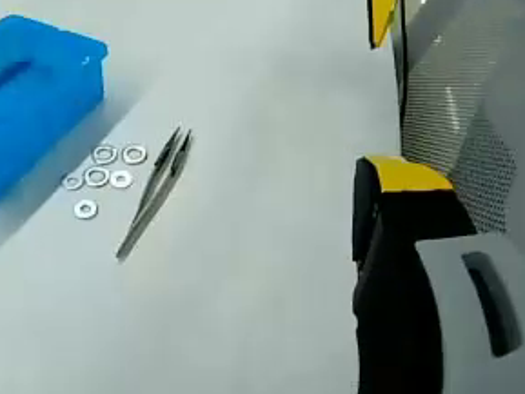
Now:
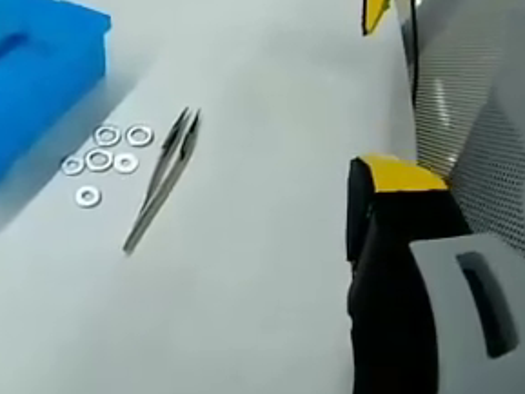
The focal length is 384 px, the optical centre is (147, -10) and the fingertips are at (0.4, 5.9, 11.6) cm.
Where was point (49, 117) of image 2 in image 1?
[52, 138]
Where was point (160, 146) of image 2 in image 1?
[153, 163]
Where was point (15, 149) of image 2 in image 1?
[20, 168]
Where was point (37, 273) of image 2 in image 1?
[37, 279]
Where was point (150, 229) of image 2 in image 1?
[143, 239]
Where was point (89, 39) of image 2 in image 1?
[88, 65]
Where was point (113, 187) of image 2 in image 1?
[109, 201]
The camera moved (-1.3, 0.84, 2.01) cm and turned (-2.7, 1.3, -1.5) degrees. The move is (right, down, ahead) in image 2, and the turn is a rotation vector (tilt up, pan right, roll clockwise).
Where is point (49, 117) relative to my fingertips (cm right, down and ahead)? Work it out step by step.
Match in image 1: (52, 138)
Lens distortion: too large to triangulate
Depth ≈ 25.6 cm
Right of the camera ≈ -7.0 cm
Down from the camera ≈ 9.0 cm
From the fingertips = (right, down, depth) - fingertips = (-7.0, 9.0, 25.6) - (0.4, 5.9, 11.6) = (-7.4, 3.1, 14.0) cm
Would closing now pinch that exact spot? no
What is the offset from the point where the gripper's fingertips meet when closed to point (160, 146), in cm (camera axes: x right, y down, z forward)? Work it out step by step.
Match in image 1: (153, 163)
Lens distortion: noticeable, but triangulation still works here
With the camera's turn undone = (153, 163) rotated by (2.7, -1.3, 1.5) degrees = (140, 142)
Shift in x = 140 - 160 = -20 px
Pixels from centre = 140 - 147 = -7 px
Depth = (focal length × move right - pixels from centre × move ahead) / shift = (384 × (-1.3) - (-7) × 2.01) / (-20) = (-499.2 - (-14.07)) / (-20) = -485.13 / (-20) = 24.3 cm
Right of the camera ≈ 0.9 cm
Down from the camera ≈ 10.4 cm
From the fingertips = (right, down, depth) - fingertips = (0.9, 10.4, 24.3) - (0.4, 5.9, 11.6) = (0.5, 4.5, 12.7) cm
Would closing now pinch that exact spot? no
